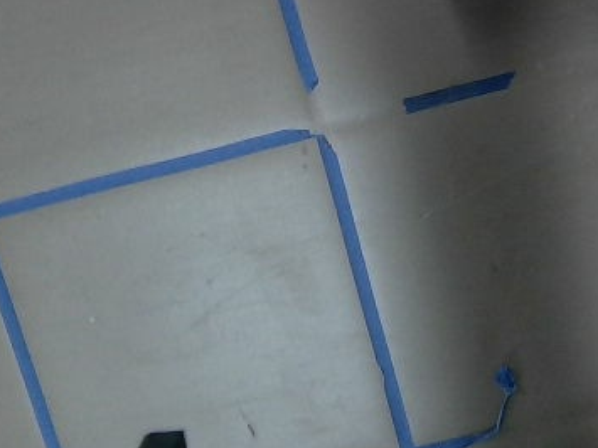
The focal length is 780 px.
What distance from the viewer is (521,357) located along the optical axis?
532 millimetres

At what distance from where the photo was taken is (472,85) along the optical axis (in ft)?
1.608

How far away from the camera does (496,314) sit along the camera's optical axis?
0.527m

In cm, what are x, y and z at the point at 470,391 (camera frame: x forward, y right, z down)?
(54.2, 11.9, 11.6)

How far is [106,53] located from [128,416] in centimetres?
25.2

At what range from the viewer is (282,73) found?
1.643 feet

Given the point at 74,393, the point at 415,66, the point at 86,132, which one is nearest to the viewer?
the point at 415,66

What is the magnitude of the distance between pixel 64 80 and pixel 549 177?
12.73 inches

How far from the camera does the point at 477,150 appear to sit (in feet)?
1.642

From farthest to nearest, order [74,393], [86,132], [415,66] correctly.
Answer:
[74,393]
[86,132]
[415,66]

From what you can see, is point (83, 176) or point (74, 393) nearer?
point (83, 176)

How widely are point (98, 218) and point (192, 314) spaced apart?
9.0cm

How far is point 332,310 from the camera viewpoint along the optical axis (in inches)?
21.16

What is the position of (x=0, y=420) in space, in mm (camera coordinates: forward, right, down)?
(581, -207, 136)

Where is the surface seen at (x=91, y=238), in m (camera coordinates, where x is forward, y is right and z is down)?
(0.542, -0.138, 0.009)

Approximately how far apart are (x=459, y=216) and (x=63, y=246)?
26.7 cm

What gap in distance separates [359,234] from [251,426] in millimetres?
157

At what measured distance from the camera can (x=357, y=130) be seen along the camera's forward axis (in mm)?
505

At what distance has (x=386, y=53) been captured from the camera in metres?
0.491

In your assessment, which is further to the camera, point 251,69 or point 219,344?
point 219,344

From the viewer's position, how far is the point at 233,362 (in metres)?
0.554

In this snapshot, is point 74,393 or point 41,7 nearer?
point 41,7

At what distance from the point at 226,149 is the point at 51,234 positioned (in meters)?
0.133
